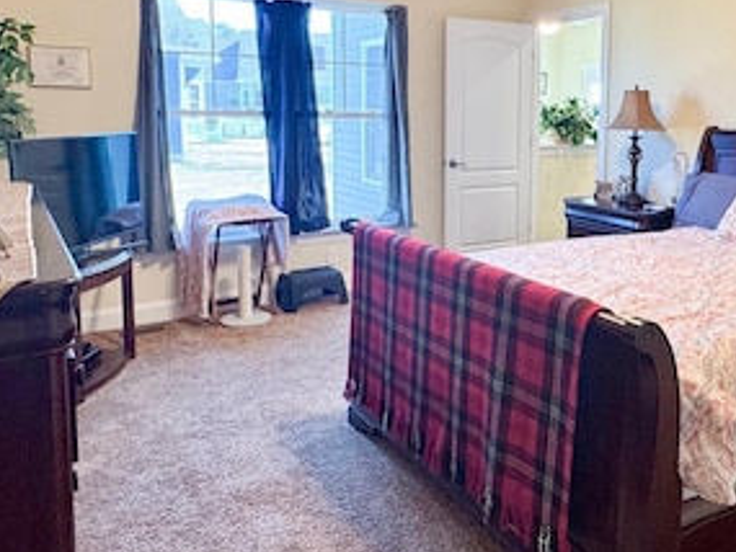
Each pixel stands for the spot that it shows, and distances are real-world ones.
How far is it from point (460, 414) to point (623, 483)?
26.7 inches

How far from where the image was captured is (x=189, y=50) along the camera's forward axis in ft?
14.6

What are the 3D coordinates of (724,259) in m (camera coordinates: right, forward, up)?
(1.55, 2.75, 0.07)

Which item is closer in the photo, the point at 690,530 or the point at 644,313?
the point at 690,530

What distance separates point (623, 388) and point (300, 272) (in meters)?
3.33

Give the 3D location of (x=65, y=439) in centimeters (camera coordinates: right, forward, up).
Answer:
(-51, 139, -27)

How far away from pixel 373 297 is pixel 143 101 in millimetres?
2272

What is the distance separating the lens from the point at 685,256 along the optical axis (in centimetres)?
281

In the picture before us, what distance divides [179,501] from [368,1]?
3395 millimetres

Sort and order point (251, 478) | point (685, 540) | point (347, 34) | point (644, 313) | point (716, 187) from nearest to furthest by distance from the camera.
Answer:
point (685, 540) < point (644, 313) < point (251, 478) < point (716, 187) < point (347, 34)

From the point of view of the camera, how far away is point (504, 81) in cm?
502

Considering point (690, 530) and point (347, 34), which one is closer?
point (690, 530)

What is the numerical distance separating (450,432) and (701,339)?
34.7 inches

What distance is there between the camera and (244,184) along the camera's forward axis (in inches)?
190

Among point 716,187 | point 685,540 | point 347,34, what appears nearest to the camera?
point 685,540

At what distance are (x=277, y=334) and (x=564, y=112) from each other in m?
3.30

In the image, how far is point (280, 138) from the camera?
468 centimetres

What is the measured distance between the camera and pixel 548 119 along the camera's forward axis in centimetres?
587

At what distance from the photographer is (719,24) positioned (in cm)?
361

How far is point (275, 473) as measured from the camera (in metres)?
2.77

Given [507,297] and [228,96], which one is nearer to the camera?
[507,297]

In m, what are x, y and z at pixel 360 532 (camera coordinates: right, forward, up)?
(0.01, 2.37, -0.80)

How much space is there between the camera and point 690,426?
160 centimetres
